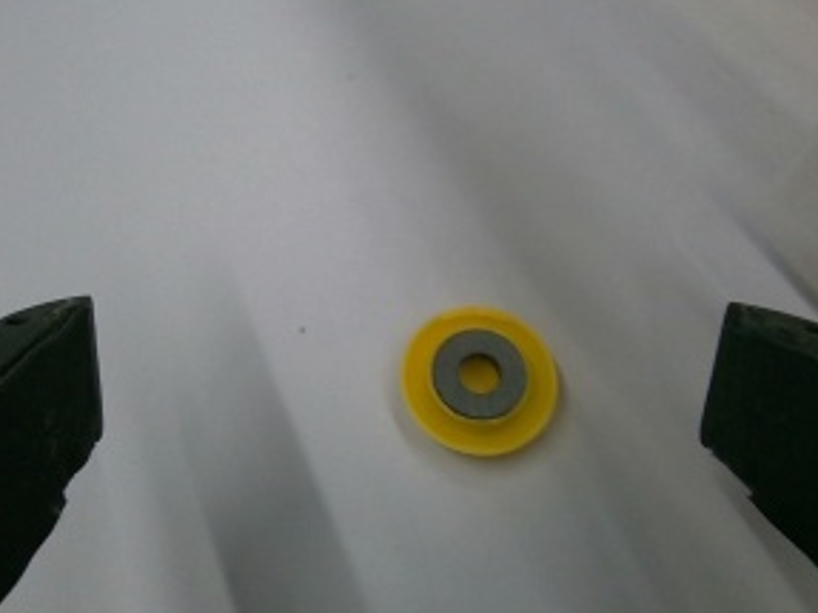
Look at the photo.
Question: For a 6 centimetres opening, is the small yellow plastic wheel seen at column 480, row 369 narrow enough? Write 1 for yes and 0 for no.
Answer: 1

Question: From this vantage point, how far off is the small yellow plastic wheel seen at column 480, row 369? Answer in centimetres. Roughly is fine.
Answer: 12

